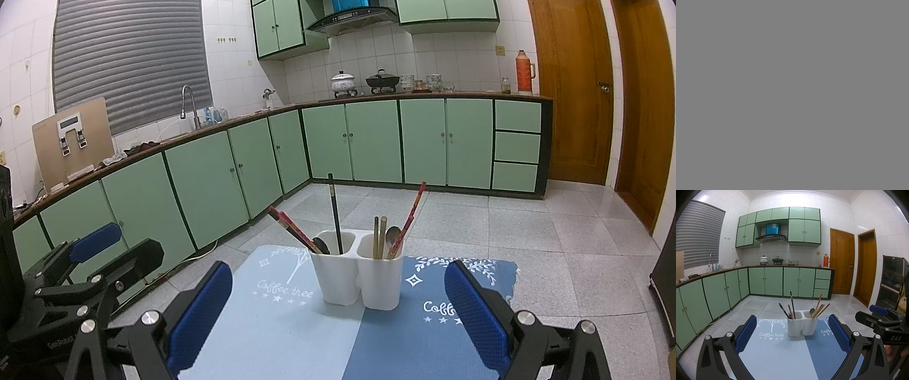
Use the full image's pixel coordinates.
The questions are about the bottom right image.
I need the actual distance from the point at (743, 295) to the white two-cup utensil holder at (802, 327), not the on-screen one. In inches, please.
It comes to 76.5 inches.

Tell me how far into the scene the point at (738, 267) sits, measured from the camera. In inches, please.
69.5 inches from the camera.

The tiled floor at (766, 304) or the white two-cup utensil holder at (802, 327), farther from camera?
The tiled floor is further.

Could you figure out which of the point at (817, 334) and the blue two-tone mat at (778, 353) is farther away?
Looks like the point at (817, 334).

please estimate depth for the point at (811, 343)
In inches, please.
It's 15.0 inches away.

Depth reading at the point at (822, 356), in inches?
11.5 inches from the camera.

